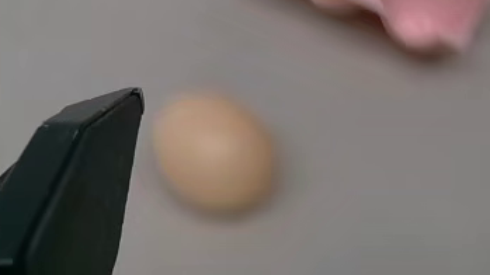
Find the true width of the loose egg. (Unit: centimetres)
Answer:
5.1
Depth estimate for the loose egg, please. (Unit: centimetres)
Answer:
18.7
